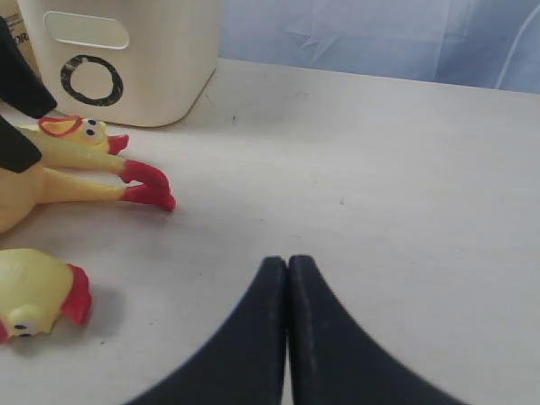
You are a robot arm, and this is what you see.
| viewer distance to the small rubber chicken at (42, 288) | 27.4 cm |
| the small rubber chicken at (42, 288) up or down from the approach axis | down |
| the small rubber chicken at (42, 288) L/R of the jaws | left |
